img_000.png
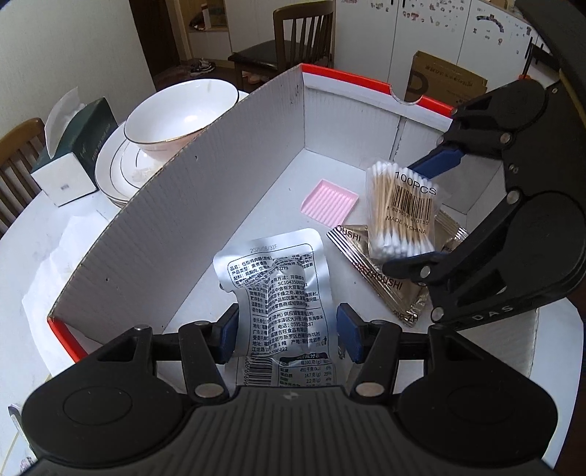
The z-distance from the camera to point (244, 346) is 13.3 cm.
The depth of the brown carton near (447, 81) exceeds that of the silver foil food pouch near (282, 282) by 95.3 cm.
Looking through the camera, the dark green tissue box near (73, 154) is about 23.6 cm away.
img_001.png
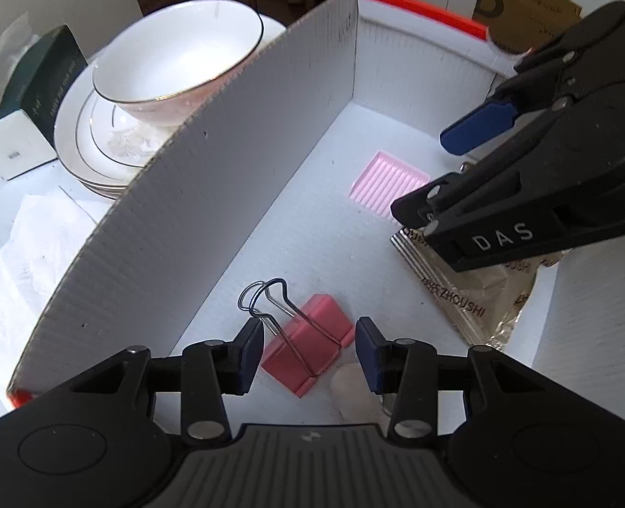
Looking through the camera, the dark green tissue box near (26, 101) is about 20.2 cm away.
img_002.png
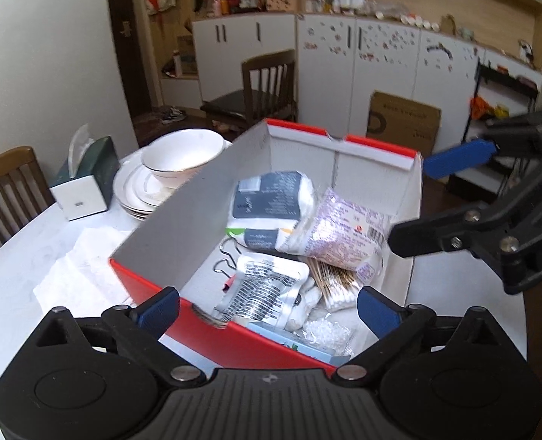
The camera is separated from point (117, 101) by 104.7 cm.
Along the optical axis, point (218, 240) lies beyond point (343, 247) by 10.0 cm.
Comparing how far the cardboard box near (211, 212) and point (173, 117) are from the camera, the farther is point (173, 117).
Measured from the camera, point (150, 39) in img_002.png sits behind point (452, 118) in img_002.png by 87.3 cm.
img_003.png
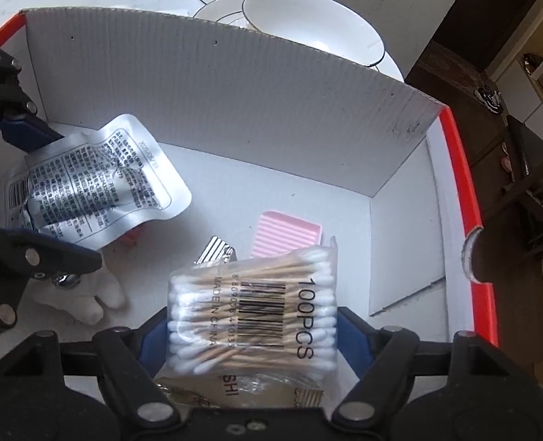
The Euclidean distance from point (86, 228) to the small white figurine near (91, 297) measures 4.1 cm.
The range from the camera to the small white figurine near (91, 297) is 16.3 cm.
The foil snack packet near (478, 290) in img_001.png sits 18.4 cm from the camera.
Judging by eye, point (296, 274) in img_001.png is 21.4 cm from the camera.
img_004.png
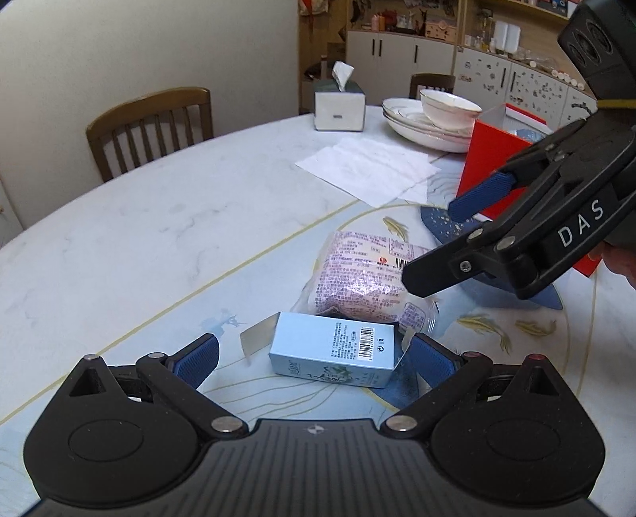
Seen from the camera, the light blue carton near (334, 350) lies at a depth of 15.9 cm.
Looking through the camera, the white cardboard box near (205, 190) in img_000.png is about 18.6 cm away.
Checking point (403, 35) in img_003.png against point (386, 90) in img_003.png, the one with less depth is point (386, 90) in img_003.png.
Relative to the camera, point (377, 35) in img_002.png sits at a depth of 136.6 cm.
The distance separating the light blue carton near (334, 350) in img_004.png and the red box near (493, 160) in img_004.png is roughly 27.1 cm.
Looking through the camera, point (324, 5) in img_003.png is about 25.8 cm away.
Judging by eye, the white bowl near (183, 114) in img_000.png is 25.3 cm from the camera.
